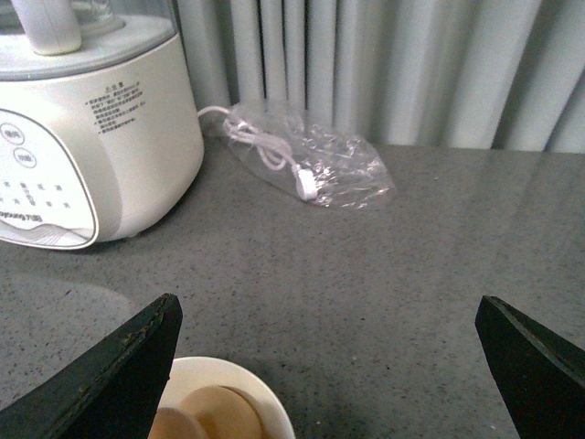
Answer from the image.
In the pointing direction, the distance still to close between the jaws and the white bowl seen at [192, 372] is 6.2 cm.
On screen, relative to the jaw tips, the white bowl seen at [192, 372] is lower.
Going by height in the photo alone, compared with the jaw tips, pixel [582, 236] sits higher.
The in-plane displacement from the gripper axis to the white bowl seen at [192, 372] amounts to 6.6 cm left and 11.0 cm down.
